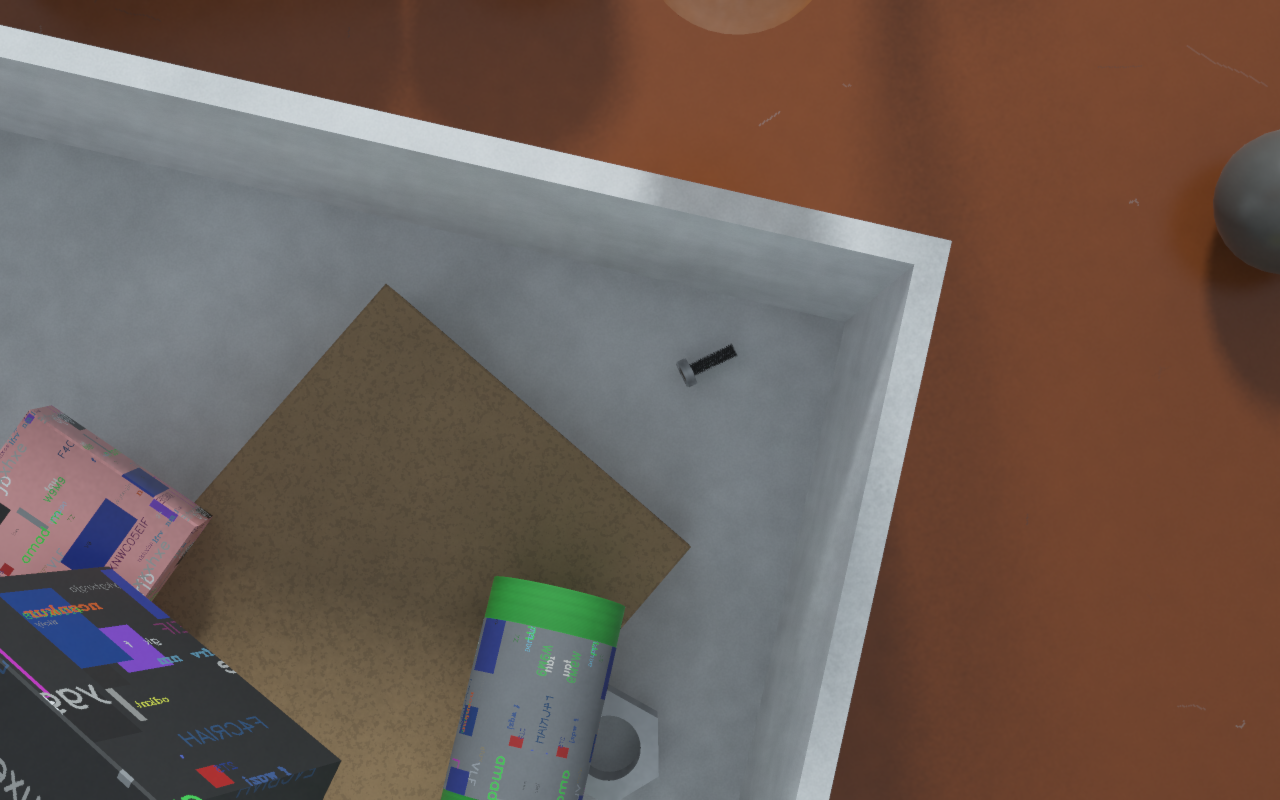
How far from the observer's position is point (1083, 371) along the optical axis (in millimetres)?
661

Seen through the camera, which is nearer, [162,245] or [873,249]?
[873,249]

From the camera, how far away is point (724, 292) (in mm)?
654

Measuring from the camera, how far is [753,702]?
651 millimetres

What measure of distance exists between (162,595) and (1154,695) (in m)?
0.390

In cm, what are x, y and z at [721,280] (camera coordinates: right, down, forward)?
(3.1, -4.6, 62.2)

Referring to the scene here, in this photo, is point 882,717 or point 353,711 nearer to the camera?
point 353,711

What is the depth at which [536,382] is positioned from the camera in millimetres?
658

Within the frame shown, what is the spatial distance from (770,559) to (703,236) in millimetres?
173

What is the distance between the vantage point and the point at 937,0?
670 mm

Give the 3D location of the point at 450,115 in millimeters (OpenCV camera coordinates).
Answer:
(-78, -116, 668)

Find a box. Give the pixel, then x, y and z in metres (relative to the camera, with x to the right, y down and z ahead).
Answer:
(397, 545), at (-0.091, 0.054, 0.611)

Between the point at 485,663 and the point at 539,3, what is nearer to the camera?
the point at 485,663

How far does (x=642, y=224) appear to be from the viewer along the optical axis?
1.753 ft

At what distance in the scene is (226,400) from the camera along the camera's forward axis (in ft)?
2.159

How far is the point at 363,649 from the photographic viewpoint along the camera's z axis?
1.996 ft

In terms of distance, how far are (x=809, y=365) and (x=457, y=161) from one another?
213 millimetres

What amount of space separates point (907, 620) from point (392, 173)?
27.4 centimetres
